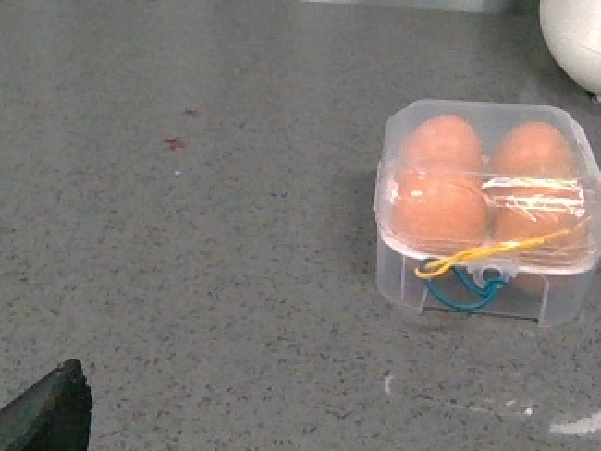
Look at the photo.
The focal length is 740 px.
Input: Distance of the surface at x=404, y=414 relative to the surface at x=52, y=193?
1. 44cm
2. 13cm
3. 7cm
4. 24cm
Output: 4
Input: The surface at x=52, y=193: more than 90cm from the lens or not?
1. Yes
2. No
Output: 2
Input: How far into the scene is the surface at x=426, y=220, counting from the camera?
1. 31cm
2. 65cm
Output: 1
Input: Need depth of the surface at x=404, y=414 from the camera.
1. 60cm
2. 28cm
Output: 2
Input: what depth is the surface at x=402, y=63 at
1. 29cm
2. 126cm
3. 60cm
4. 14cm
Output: 3
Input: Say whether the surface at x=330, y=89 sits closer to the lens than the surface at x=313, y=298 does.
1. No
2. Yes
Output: 1
